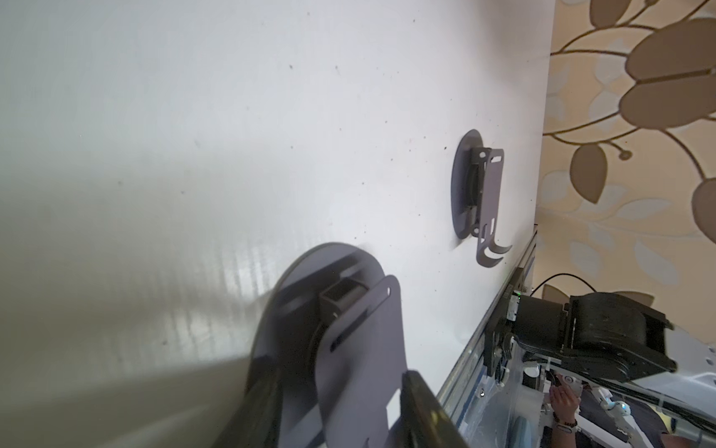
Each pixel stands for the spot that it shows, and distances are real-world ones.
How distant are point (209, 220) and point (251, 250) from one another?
17mm

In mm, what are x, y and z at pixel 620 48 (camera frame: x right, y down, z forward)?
(462, -289, 523)

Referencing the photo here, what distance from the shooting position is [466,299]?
27.6 centimetres

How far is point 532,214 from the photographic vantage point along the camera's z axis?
0.543 meters

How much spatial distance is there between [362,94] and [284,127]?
0.045m

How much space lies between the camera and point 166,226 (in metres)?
0.068

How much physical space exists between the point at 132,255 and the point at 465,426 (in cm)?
35.0

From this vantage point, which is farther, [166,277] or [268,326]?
[268,326]

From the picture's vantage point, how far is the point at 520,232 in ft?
1.561

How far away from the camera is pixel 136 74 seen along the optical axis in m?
0.060

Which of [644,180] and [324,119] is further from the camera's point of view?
[644,180]

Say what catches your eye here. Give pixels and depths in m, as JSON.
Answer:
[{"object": "grey round-based metal phone stand", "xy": [359, 368], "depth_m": 0.105}]

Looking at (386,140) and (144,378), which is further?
(386,140)

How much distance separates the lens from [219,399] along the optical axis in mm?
83

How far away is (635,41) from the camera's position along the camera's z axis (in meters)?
0.511

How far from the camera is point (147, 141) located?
6.3 cm

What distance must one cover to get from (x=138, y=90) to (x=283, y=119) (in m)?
0.040

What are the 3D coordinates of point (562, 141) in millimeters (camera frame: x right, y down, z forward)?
(419, -158, 601)
